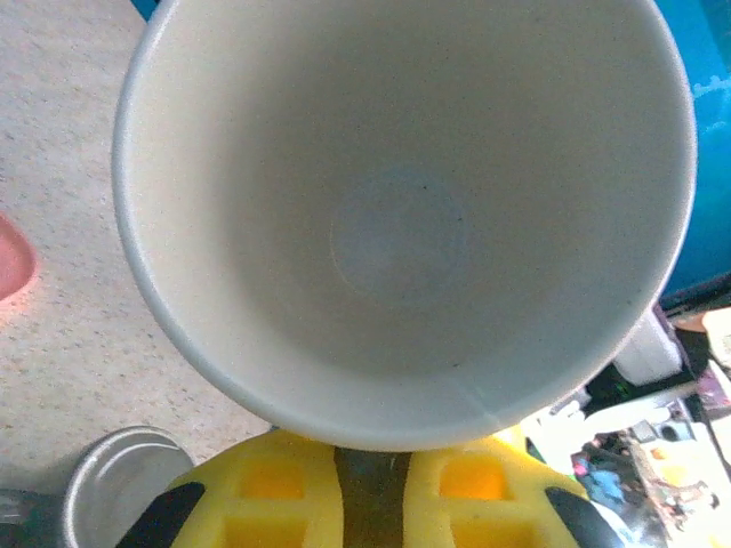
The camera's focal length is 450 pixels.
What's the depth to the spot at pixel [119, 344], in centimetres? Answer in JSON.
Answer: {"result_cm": 36.8}
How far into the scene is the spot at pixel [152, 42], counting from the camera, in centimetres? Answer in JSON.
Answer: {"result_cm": 6.4}
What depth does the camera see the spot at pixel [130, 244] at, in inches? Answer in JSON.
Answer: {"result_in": 2.4}
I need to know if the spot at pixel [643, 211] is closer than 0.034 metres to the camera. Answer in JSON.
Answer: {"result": false}
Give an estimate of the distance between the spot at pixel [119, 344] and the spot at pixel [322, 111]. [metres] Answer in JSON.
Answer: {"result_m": 0.347}
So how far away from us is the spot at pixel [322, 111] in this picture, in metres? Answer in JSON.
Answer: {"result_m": 0.098}
